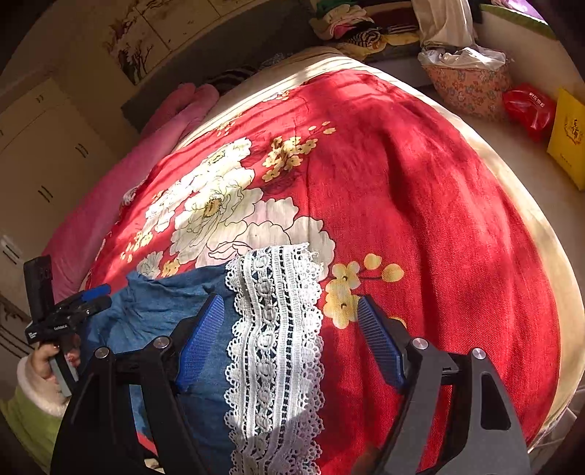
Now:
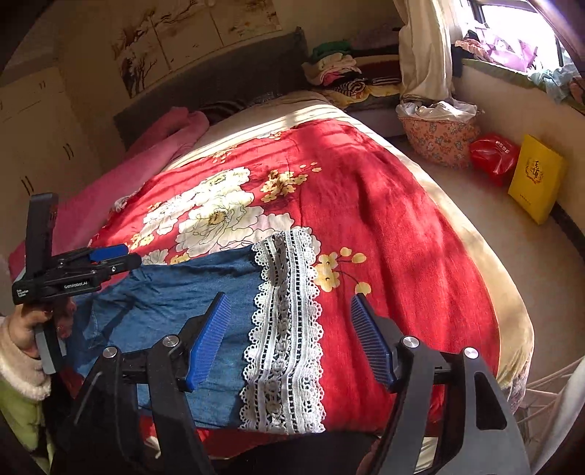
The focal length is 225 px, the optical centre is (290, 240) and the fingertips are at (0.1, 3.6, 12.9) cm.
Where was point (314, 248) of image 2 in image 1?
[325, 256]
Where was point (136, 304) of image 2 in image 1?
[128, 325]
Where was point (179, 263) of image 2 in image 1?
[165, 276]
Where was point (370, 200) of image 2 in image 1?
[405, 172]
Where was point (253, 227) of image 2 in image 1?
[248, 221]
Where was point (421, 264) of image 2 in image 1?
[483, 286]
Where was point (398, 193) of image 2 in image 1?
[444, 160]
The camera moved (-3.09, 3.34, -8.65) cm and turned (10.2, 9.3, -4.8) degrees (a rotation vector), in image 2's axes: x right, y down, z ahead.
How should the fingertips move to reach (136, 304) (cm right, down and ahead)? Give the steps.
Same point in image 1: (128, 325)
Lens distortion: too large to triangulate
Depth by eye ≈ 25.6 cm
Right of the camera ≈ -21.9 cm
Down from the camera ≈ 9.1 cm
Offset = (right, down, depth) − fingertips = (-21.9, 9.1, 25.6) − (0.1, 3.6, 12.9) = (-22.0, 5.5, 12.7) cm
Is that point where the fingertips would close? no
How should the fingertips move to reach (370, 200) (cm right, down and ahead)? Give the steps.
Same point in image 1: (405, 172)
Lens distortion: too large to triangulate
Depth by eye ≈ 28.1 cm
Right of the camera ≈ 10.6 cm
Down from the camera ≈ -5.2 cm
Offset = (right, down, depth) − fingertips = (10.6, -5.2, 28.1) − (0.1, 3.6, 12.9) = (10.5, -8.8, 15.2) cm
Is that point where the fingertips would close? no
